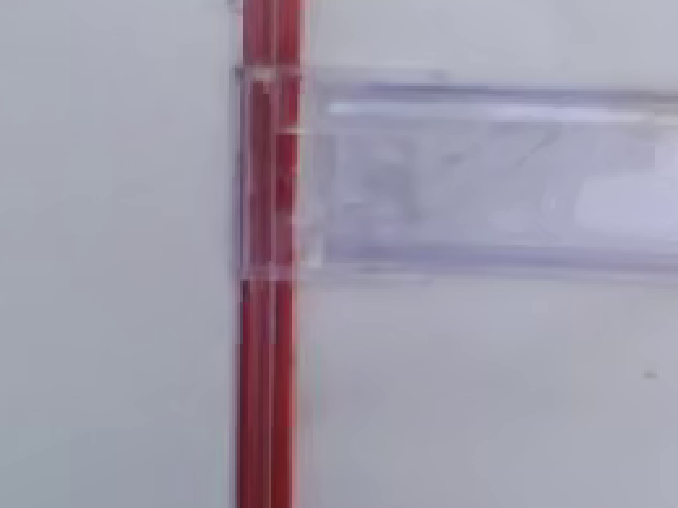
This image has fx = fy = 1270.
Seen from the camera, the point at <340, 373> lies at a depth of 244 millimetres.
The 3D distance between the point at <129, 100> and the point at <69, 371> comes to 54 millimetres.
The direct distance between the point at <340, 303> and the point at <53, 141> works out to 61 millimetres.
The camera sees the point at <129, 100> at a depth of 233 millimetres.
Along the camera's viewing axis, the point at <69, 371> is 247 millimetres out.
